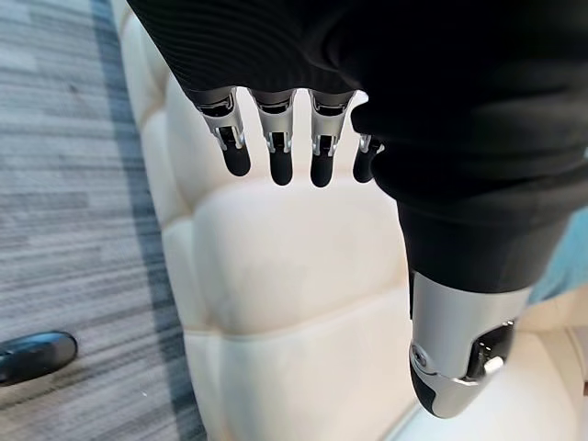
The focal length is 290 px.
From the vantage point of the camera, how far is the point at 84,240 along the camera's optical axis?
0.527 m

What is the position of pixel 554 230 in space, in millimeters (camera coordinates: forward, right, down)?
(50, 45, -1)

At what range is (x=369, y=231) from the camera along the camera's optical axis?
40.1 centimetres

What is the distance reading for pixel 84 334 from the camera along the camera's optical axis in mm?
500

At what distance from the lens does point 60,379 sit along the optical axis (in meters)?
0.468

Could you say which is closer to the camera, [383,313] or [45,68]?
[383,313]

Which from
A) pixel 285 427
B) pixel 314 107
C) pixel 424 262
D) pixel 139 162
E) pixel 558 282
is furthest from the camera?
pixel 139 162

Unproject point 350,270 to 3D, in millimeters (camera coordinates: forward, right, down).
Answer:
(366, 65, 45)

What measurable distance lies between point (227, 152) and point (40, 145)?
1.880ft

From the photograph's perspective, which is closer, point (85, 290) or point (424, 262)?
point (424, 262)

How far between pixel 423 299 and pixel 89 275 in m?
0.618

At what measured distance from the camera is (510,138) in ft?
0.145

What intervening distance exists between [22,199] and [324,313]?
0.552m

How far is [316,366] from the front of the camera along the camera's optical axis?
318 mm

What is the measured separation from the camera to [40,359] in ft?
1.462

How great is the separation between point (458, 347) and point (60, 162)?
692 mm

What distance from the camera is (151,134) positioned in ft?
1.368

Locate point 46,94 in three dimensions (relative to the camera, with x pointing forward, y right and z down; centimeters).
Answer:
(54.0, -48.5, -27.1)

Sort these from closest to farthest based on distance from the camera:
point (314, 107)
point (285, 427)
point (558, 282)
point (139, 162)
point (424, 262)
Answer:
point (424, 262)
point (314, 107)
point (285, 427)
point (558, 282)
point (139, 162)

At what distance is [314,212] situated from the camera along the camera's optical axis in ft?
1.146

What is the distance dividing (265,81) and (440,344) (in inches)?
3.39

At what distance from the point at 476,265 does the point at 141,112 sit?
51.3 cm

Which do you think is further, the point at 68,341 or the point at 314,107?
the point at 68,341
